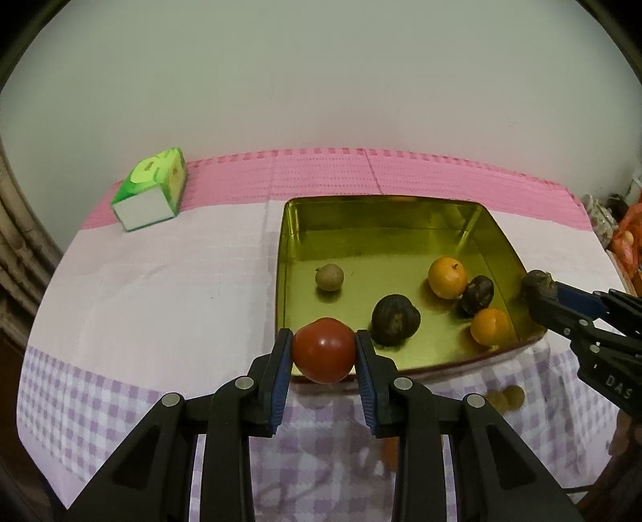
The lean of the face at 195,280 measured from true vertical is 90°.
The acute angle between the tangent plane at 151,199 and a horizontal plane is 88°.
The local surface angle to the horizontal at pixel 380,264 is 0°.
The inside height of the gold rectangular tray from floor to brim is 4 cm.
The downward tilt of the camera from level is 51°.
